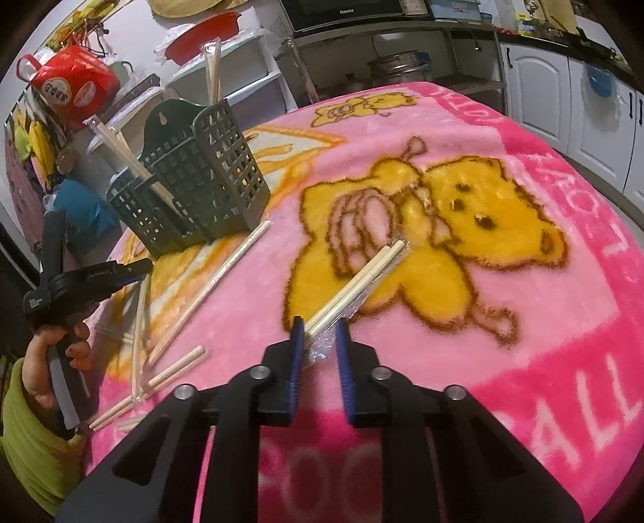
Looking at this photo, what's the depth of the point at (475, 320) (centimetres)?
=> 10.8 centimetres
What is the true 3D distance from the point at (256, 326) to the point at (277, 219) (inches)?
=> 4.4 inches
